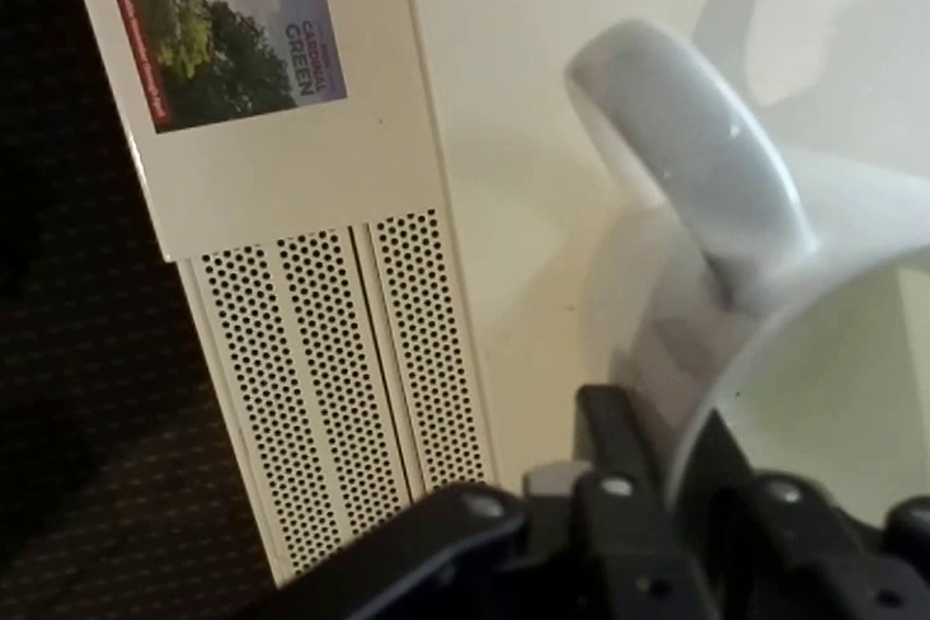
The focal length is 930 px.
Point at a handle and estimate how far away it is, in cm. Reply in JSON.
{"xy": [660, 106], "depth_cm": 13.7}
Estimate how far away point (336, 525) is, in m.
0.457
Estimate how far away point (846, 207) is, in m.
0.148
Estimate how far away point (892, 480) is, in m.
0.212
